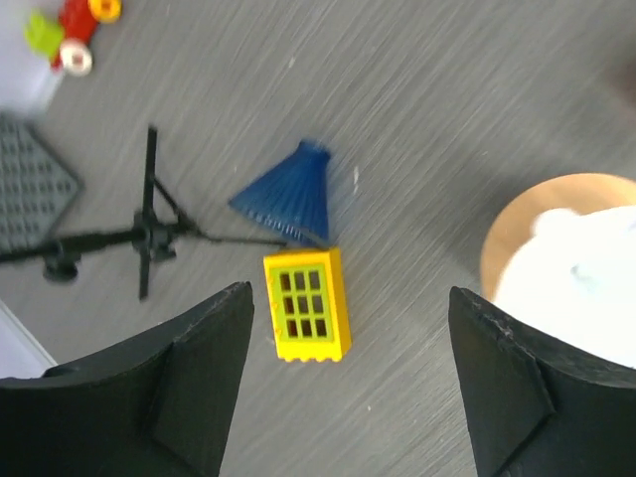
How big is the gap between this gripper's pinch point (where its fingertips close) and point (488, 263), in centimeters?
15.5

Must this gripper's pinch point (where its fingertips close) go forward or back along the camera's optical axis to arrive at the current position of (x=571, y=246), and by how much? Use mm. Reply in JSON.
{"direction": "forward", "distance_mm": 29}

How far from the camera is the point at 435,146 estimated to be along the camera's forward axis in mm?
361

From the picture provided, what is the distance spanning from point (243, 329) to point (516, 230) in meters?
0.193

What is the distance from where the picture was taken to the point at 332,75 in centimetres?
38.5

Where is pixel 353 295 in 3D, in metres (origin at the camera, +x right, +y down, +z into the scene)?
(0.034, 0.054, 0.406)

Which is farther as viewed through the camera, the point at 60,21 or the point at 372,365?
the point at 60,21

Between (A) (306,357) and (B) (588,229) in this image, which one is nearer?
(B) (588,229)

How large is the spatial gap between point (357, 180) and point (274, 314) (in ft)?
0.474

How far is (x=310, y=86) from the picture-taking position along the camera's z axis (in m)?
0.394

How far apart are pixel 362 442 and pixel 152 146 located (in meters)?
0.364

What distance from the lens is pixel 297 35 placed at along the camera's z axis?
1.286 ft

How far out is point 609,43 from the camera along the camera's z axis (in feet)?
0.997

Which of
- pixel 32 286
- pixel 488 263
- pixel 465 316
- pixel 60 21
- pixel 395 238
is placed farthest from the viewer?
pixel 32 286

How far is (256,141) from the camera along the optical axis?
421 mm

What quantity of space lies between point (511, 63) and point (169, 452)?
0.356 m

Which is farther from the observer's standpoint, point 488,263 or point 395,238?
point 395,238

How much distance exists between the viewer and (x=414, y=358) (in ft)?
1.286

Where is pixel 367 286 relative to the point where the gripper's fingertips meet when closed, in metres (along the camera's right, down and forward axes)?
(0.036, 0.026, 0.251)

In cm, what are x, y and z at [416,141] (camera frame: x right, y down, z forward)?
(8.6, -8.4, 36.6)

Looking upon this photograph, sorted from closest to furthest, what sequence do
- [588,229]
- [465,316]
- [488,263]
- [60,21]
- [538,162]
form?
[465,316]
[588,229]
[488,263]
[538,162]
[60,21]

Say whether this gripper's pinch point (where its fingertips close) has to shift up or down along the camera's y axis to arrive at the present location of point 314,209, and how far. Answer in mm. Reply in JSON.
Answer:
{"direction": "up", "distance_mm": 43}

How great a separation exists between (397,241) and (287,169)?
0.382 feet

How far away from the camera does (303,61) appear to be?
0.393 metres

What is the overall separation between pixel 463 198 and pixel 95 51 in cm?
41.1

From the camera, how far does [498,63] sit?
334 millimetres

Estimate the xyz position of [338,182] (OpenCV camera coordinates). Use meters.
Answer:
(0.020, -0.052, 0.396)
